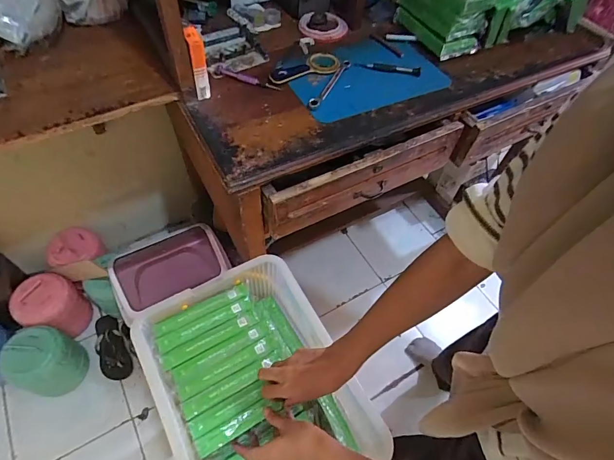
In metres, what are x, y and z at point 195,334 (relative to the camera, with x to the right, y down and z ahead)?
(-0.172, 0.161, 0.581)

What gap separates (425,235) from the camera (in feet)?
4.735

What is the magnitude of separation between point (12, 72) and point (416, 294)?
766mm

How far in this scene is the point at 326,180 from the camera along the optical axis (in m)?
0.602

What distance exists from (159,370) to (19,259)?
2.970ft

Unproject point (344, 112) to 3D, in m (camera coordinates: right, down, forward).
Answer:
(0.066, -0.206, 0.659)

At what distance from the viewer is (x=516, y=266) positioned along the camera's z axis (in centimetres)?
29.1

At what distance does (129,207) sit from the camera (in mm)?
1279

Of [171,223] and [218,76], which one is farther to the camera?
[171,223]

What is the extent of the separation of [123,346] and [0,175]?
1.930 ft

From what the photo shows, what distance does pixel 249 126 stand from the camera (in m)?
0.622

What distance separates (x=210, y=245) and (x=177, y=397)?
17.99 inches

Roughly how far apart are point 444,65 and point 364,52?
16.2 cm

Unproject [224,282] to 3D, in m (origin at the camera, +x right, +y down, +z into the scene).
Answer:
(-0.134, 0.086, 0.614)

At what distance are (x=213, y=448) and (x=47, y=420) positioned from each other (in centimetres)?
80.6

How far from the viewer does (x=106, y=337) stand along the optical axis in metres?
1.149

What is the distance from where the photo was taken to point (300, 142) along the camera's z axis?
61.0cm

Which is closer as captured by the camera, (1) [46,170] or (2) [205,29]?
(2) [205,29]

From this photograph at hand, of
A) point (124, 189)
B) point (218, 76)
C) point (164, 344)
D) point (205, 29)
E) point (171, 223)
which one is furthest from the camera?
point (171, 223)

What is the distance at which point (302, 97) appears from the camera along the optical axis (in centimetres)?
67.7

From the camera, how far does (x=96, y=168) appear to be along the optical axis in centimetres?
114.8

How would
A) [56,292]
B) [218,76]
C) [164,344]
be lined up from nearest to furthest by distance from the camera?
[164,344], [218,76], [56,292]

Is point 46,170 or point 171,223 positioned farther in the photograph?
point 171,223
